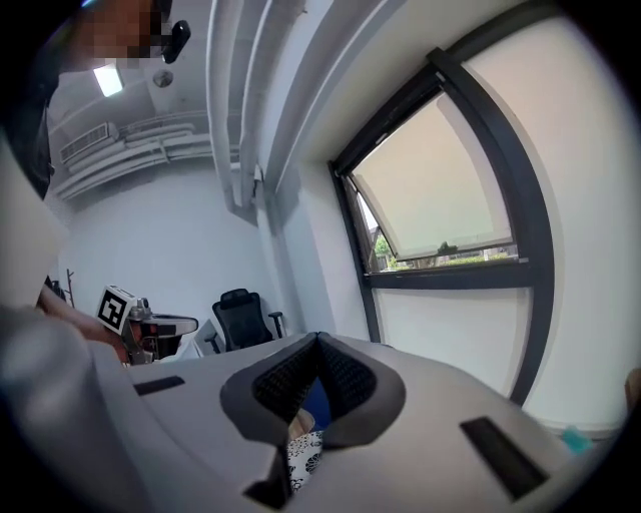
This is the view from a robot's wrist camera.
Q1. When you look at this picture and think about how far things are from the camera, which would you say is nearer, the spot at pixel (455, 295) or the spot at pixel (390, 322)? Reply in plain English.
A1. It looks like the spot at pixel (455, 295) is nearer.

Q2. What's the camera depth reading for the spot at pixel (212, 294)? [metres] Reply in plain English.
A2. That's 1.42 m.

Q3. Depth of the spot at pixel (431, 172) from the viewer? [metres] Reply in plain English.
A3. Somewhere near 0.62 m.

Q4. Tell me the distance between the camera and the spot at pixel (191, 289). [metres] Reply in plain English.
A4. About 1.33 m.

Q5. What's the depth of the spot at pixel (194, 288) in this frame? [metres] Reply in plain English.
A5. It's roughly 1.34 m from the lens.

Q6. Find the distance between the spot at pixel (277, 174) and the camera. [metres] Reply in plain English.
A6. I'd say 1.32 m.

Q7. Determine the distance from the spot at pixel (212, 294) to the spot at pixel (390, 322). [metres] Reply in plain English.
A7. Just about 1.72 m.

